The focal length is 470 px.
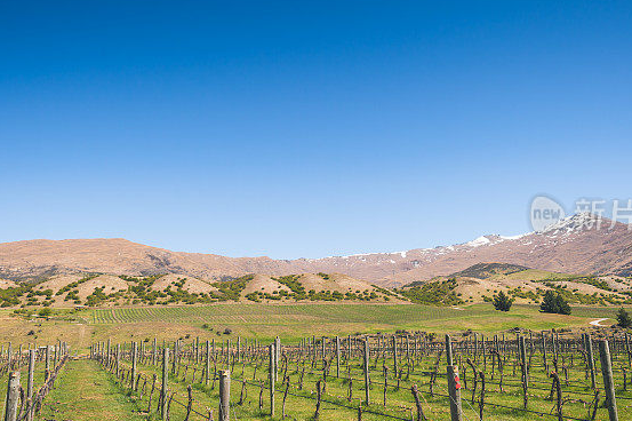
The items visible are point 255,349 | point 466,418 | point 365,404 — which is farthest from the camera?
point 255,349

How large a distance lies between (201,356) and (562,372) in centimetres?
4130

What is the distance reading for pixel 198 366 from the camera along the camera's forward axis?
156 ft

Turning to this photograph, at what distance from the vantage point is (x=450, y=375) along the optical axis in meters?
11.7

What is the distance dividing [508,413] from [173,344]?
5791 cm

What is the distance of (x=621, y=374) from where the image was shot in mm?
34930

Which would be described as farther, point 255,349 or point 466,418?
point 255,349

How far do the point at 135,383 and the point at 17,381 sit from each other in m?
20.0

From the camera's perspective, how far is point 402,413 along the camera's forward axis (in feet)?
71.0

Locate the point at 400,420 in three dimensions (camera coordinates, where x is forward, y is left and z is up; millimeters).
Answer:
(20251, -3686, -9150)

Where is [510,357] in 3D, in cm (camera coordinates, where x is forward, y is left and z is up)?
(4903, -2054, -1562)

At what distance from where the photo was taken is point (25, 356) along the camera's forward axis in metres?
60.5

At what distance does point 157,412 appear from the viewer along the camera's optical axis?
22908 mm

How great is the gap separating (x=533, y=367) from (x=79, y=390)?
36007mm

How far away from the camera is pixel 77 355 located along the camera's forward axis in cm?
6606

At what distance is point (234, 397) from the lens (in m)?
27.9

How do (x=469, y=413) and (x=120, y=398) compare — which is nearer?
(x=469, y=413)

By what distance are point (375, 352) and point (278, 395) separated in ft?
104

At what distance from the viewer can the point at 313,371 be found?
40350mm

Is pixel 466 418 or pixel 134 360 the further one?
pixel 134 360

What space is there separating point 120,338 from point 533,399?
6674 cm

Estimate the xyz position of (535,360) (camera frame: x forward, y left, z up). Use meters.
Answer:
(44.92, -21.28, -14.66)

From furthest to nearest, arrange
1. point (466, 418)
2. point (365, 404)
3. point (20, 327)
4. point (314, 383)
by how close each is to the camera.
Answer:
1. point (20, 327)
2. point (314, 383)
3. point (365, 404)
4. point (466, 418)
